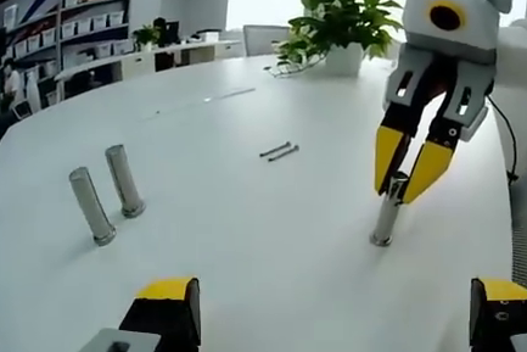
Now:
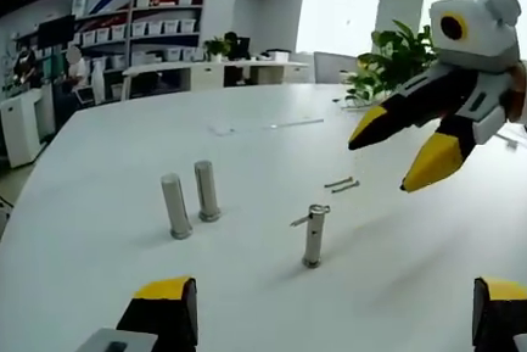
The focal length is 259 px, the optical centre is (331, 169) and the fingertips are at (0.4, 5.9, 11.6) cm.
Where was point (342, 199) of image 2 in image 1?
[281, 167]
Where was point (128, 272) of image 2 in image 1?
[57, 294]
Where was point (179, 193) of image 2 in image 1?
[90, 188]
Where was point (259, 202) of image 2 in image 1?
[188, 184]
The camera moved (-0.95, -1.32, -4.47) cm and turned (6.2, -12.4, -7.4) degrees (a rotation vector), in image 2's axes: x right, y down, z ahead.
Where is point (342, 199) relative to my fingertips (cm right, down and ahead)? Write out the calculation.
Match in image 1: (281, 167)
Lens distortion: small
Without the rotation = (281, 167) rotated by (-6.2, 12.4, 7.4) degrees = (336, 192)
Disparity in y = 192 - 199 = -7 px, too small to triangulate
Depth by eye ≈ 34.3 cm
Right of the camera = (x - centre x) · depth / focal length = (342 - 331) · 34.3 / 259 = 1.5 cm
Down from the camera = (y - centre y) · depth / focal length = (199 - 169) · 34.3 / 259 = 4.0 cm
From the fingertips = (right, down, depth) - fingertips = (1.5, 4.0, 34.3) - (0.4, 5.9, 11.6) = (1.1, -1.9, 22.7) cm
Is that point where the fingertips would close? no
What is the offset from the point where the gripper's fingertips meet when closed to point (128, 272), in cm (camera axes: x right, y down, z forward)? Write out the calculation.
Match in image 1: (57, 294)
Lens distortion: too large to triangulate
Depth by eye ≈ 16.9 cm
Right of the camera ≈ -18.7 cm
Down from the camera ≈ 9.4 cm
From the fingertips = (right, down, depth) - fingertips = (-18.7, 9.4, 16.9) - (0.4, 5.9, 11.6) = (-19.1, 3.5, 5.3) cm
Is that point where the fingertips would close? no
